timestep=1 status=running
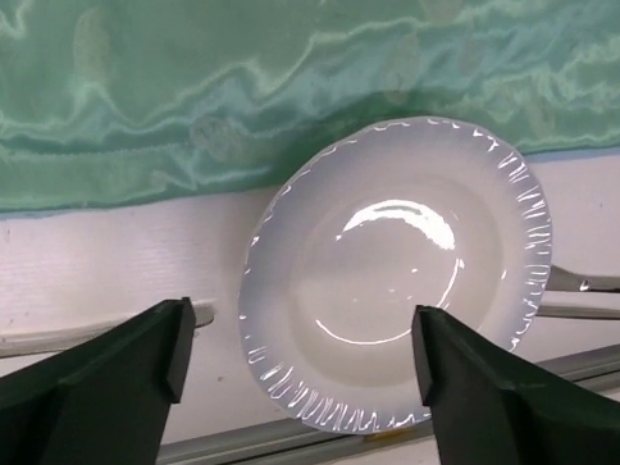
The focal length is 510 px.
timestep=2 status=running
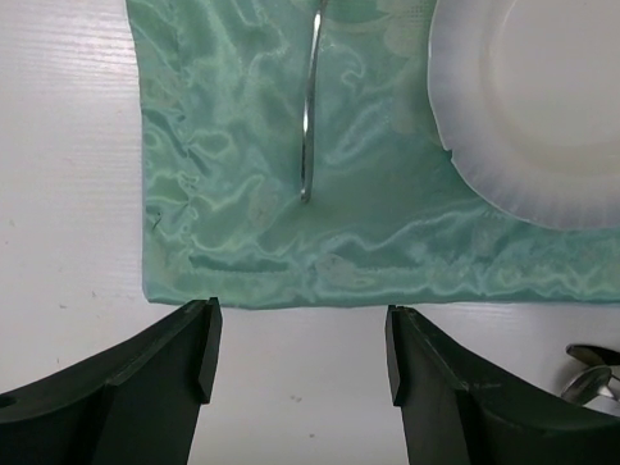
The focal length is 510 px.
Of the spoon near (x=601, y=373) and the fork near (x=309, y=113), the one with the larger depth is the spoon.
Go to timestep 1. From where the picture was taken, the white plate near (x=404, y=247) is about 329 mm away.
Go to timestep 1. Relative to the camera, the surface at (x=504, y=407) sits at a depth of 81 mm.
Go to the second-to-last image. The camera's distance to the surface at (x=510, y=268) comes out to 329 mm.
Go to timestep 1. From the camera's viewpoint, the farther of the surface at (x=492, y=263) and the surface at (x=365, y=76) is the surface at (x=492, y=263).
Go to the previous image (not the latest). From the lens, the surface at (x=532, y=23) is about 293 mm away.
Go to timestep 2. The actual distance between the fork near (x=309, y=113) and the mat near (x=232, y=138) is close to 51 mm.
